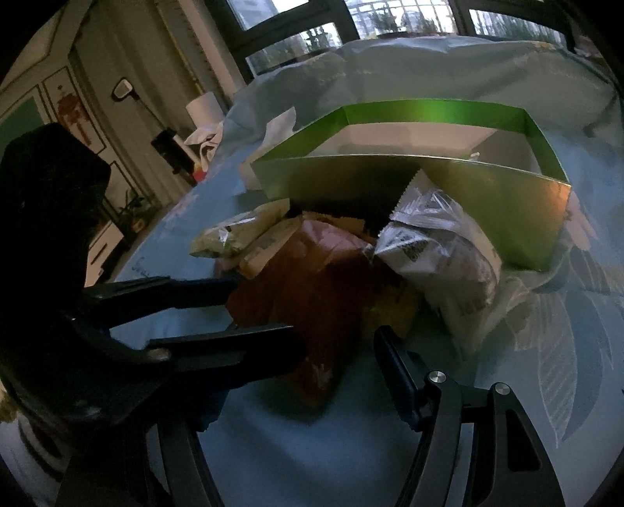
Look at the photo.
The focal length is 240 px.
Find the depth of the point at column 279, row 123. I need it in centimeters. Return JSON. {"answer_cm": 29.5}
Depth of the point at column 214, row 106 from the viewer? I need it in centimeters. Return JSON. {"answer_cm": 95.0}
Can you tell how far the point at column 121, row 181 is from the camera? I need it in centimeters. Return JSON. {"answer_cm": 169.8}
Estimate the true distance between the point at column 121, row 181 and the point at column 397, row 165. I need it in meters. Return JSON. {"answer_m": 2.571}
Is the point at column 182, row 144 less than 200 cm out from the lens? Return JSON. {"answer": true}
